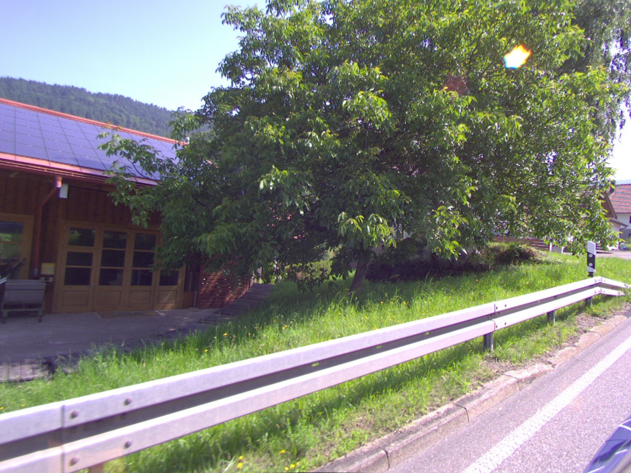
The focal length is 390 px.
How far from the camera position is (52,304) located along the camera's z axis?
15.3 m

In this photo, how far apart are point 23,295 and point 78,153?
16.8 feet

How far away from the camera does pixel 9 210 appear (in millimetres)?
14377

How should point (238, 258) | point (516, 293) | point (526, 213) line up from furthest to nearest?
1. point (526, 213)
2. point (238, 258)
3. point (516, 293)

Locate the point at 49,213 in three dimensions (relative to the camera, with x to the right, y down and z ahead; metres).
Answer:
(-10.25, -0.84, 15.15)

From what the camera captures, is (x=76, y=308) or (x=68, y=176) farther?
(x=76, y=308)

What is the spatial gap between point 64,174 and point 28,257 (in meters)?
5.09

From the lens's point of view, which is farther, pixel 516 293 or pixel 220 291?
pixel 220 291

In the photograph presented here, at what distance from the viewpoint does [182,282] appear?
18.5 metres

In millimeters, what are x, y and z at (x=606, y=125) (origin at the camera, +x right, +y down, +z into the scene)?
(10051, -3696, 13435)

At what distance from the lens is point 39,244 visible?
14860 millimetres

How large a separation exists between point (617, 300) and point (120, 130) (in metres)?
10.8

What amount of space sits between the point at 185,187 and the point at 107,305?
1045cm

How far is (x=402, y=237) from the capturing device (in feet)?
26.7

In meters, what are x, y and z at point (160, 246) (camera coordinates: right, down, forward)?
(-4.46, 0.28, 11.33)

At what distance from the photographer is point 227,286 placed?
19.9 m

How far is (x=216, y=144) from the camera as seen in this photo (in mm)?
10290

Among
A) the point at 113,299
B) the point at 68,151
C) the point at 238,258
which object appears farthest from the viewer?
the point at 113,299

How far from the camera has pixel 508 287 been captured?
8.61 m

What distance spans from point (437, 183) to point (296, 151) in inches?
120

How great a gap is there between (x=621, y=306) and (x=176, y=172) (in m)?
9.74

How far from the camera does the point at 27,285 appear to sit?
13613 millimetres

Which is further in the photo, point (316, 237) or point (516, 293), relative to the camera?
point (316, 237)
